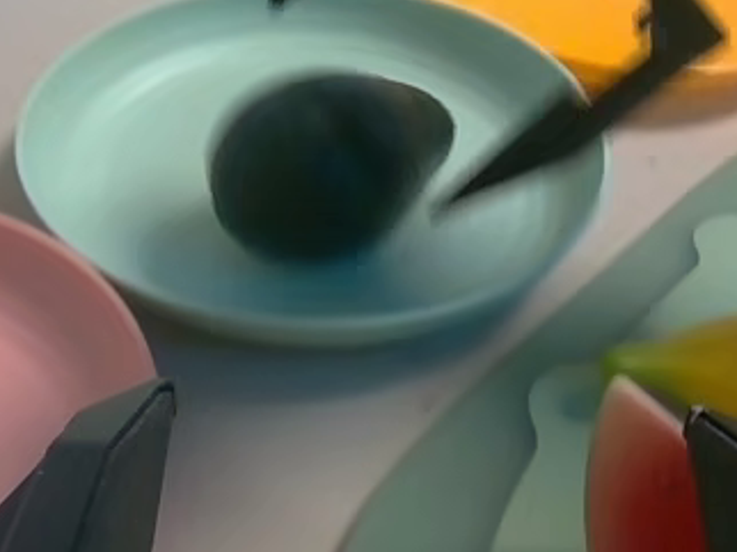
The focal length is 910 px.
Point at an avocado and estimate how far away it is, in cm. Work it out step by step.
Location: (317, 163)
Endpoints: (240, 242), (399, 83)
Span in pixels = sqrt((399 - 240)^2 + (242 - 83)^2) = 225 px
Actual span: about 6.4 cm
Distance from the camera = focal length * actual span / span in pixels = 910 * 6.4 / 225 = 25.9 cm
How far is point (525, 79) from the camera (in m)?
0.324
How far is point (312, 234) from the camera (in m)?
0.255
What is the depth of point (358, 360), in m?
0.248
